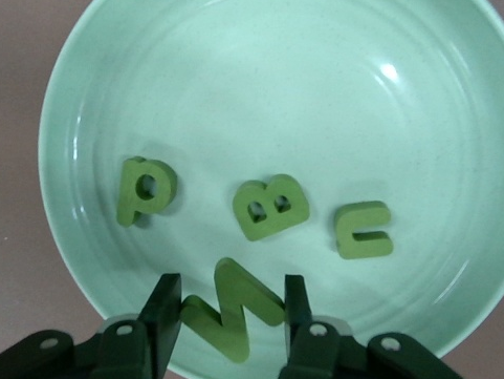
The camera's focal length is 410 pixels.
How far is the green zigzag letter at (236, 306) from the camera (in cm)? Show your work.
Actual size ≈ 3.0 cm
Endpoints: (207, 342), (259, 281)
Apparent size = √((259 − 207)² + (342 − 281)²) = 80 px
Distance from the camera = focal length × actual size / apparent size = 410 × 3.0 / 80 = 15.4 cm
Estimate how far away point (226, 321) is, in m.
0.151
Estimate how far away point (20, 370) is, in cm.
9.7
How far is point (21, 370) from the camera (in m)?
0.097
